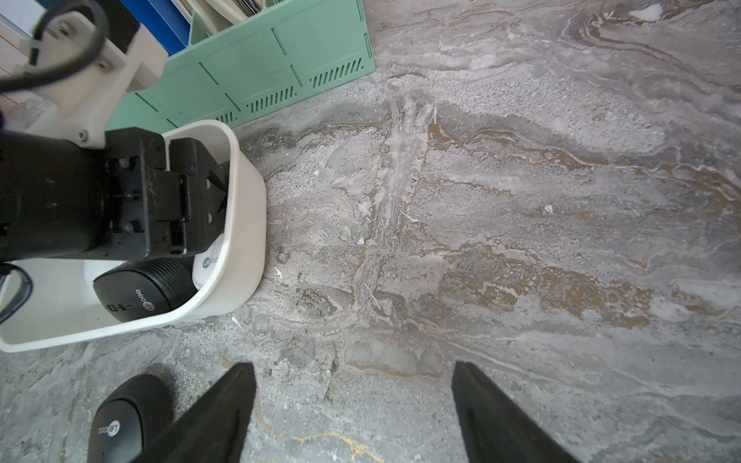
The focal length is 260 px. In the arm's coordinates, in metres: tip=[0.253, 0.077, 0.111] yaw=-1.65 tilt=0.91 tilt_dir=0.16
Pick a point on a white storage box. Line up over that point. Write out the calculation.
White storage box: pixel (63, 315)
Spot straight below the gripper: (400, 363)
Offset right in the picture ≈ -0.322 m
Offset up in the picture ≈ 0.035 m
Picture right, in the arm's axes = (cos(yaw), sin(yaw)) = (cos(-1.65), sin(-1.65)) = (-0.079, -0.997)
Picture up, in the arm's axes = (-sin(yaw), cos(yaw)) = (0.997, -0.079)
Move = offset right * picture right + offset up * picture up = -0.322 * (-0.079, -0.997) + 0.035 * (0.997, -0.079) = (0.060, 0.318) m
Goal = tip + move = (0.253, 0.077) + (0.060, 0.318) = (0.313, 0.395) m
Distance to move = sqrt(0.060^2 + 0.318^2) = 0.324 m
Lined up before the move (within 0.02 m)? 0.324 >= 0.02, so no
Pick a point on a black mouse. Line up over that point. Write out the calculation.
Black mouse: pixel (132, 417)
Spot straight below the gripper: (400, 363)
Offset right in the picture ≈ -0.205 m
Offset up in the picture ≈ -0.037 m
Picture right, in the arm's axes = (cos(yaw), sin(yaw)) = (cos(-1.65), sin(-1.65)) = (-0.079, -0.997)
Picture up, in the arm's axes = (-sin(yaw), cos(yaw)) = (0.997, -0.079)
Move = offset right * picture right + offset up * picture up = -0.205 * (-0.079, -0.997) + (-0.037) * (0.997, -0.079) = (-0.021, 0.207) m
Goal = tip + move = (0.253, 0.077) + (-0.021, 0.207) = (0.232, 0.284) m
Distance to move = sqrt((-0.021)^2 + 0.207^2) = 0.208 m
Lined up before the move (within 0.02 m)? 0.208 >= 0.02, so no
